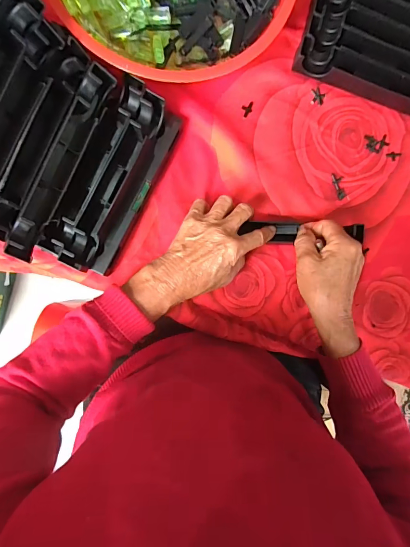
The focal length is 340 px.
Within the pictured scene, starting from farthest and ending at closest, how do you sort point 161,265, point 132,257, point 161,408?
1. point 132,257
2. point 161,265
3. point 161,408

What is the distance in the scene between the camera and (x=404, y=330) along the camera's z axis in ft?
1.421

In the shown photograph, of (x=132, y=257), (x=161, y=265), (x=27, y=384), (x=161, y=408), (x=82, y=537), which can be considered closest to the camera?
(x=82, y=537)

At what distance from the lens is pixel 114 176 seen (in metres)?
0.381

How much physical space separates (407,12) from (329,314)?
369 millimetres

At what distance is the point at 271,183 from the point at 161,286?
18.5 cm

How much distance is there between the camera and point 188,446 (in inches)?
8.86

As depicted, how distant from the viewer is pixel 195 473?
0.204 metres

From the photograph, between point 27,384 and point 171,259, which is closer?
point 27,384

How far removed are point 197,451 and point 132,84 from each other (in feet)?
1.167

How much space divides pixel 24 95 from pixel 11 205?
10.2cm

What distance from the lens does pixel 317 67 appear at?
0.426 m

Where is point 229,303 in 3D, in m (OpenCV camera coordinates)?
(0.032, 0.043, 0.421)

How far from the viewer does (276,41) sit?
0.442 meters

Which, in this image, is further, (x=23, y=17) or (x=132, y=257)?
(x=132, y=257)

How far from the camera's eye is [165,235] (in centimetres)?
41.2

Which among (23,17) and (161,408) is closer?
(161,408)

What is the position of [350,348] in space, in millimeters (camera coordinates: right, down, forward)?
(149, 80, 332)

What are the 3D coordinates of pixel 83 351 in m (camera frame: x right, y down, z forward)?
(-0.115, 0.078, 0.321)

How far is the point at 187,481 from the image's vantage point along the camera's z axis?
7.80 inches

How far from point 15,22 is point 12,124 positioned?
0.255 feet

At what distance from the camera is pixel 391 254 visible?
43.7 centimetres

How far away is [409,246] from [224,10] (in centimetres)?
34.3
